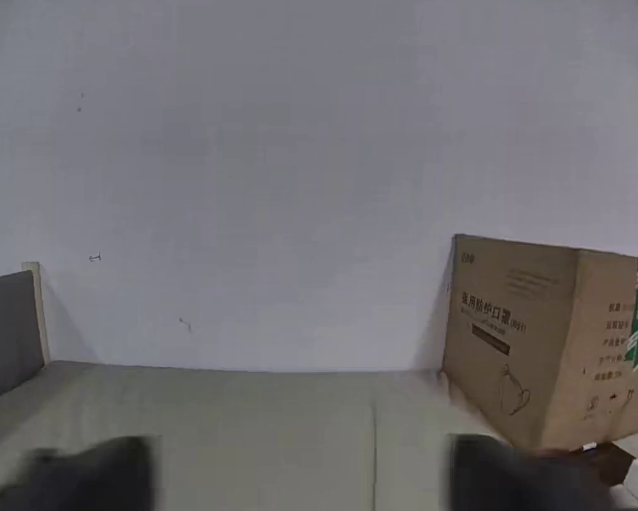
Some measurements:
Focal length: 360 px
1. How far away does the spot at pixel (x=517, y=285) sit from the point where this was shot?
0.830 meters
2. Is the spot at pixel (x=321, y=93) more in the foreground than the spot at pixel (x=315, y=477)?
no
3. Tell me the distance from the viewpoint to the spot at pixel (x=194, y=373).
1.101 meters
